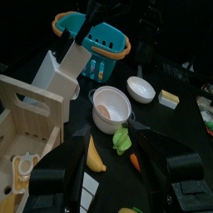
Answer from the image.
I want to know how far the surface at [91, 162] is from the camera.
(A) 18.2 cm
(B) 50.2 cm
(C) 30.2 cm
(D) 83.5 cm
(C) 30.2 cm
